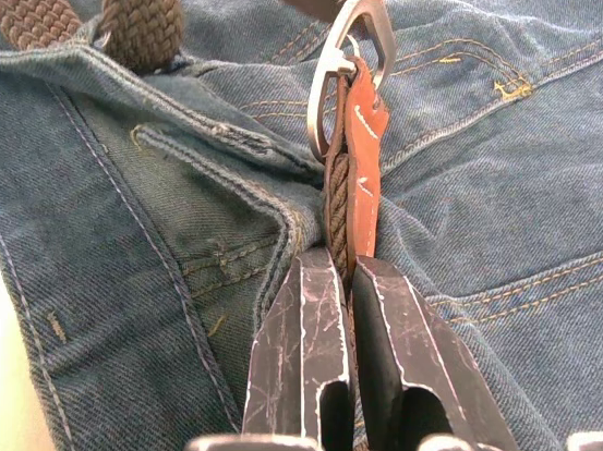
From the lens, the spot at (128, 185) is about 5.4 inches away.
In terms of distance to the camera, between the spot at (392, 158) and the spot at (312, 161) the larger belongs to the spot at (392, 158).
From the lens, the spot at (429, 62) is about 7.5 inches away.
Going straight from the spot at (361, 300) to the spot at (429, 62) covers 5.8 inches.
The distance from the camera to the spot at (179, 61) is 6.4 inches.
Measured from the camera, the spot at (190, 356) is 4.7 inches away.
